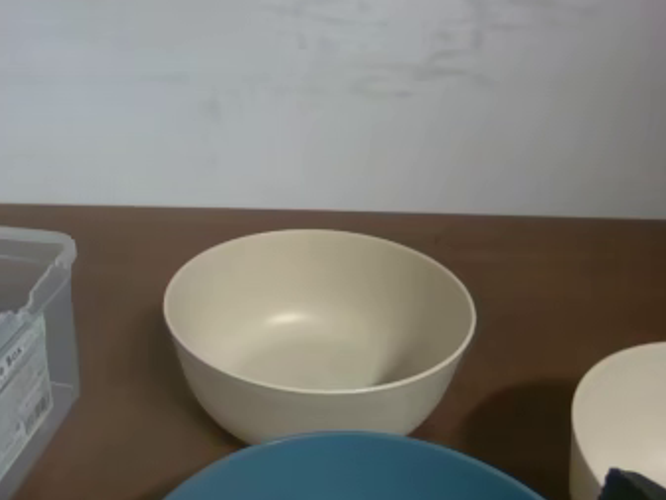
Next, the distance between the spot at <82, 83> and the spot at <665, 109>.
[a] 52.8 cm [b] 96.1 cm
a
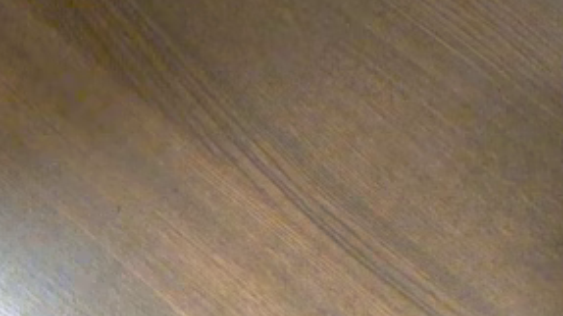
Next, the distance between the spot at <475, 183> and the spot at <175, 307>.
[a] 23.0 cm [b] 35.5 cm
a
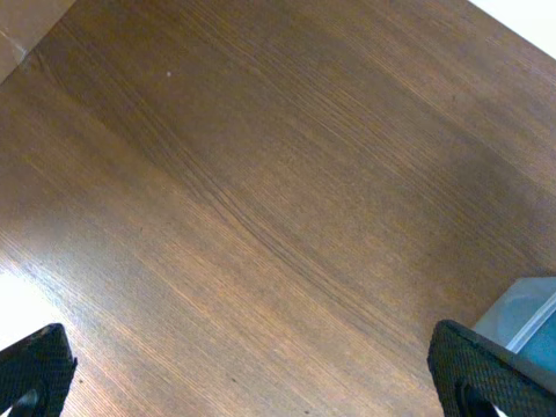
Next, the distance between the spot at <480, 73> and the spot at <294, 320>.
[a] 81.7 cm [b] 56.3 cm [c] 38.8 cm [d] 26.8 cm
c
